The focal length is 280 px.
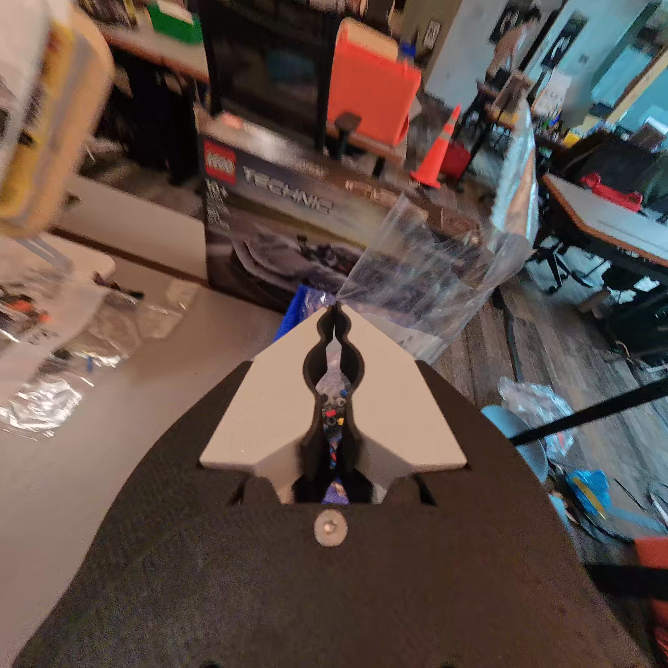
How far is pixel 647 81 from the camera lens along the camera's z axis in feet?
13.54

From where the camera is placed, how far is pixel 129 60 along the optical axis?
1.51 metres

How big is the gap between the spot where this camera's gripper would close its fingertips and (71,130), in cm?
34.4

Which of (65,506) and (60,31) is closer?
(60,31)

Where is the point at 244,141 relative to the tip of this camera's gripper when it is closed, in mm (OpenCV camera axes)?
(-108, -218, 186)

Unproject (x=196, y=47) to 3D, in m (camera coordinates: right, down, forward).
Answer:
(-0.732, -1.521, 1.488)

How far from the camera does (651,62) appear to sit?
13.473ft

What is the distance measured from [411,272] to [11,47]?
1.539ft

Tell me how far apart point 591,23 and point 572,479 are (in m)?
6.85

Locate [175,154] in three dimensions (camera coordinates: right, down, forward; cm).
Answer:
(-103.9, -117.8, 183.7)

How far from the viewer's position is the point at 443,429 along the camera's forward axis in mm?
72

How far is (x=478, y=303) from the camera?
15.44 inches

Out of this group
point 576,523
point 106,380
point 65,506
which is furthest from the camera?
point 576,523

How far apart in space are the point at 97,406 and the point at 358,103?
1.54 metres

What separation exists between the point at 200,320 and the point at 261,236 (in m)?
0.18

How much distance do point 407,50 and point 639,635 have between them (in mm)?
4378

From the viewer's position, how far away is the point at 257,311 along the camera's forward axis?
52.2cm

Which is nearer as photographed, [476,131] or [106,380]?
[106,380]

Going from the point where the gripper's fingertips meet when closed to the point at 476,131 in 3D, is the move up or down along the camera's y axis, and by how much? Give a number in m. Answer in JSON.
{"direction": "up", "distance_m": 2.757}

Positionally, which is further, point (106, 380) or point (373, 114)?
point (373, 114)

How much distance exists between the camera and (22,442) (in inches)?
12.39

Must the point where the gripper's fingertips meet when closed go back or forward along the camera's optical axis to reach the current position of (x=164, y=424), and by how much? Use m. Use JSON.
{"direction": "forward", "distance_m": 0.214}

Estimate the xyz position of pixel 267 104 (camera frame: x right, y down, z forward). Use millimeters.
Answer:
(-250, -854, 1045)

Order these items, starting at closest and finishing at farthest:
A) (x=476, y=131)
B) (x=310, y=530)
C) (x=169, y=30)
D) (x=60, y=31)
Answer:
(x=310, y=530), (x=60, y=31), (x=169, y=30), (x=476, y=131)

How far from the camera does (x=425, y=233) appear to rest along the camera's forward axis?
361mm

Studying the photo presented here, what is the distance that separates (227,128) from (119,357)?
0.34 m

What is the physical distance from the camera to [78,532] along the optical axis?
287 mm
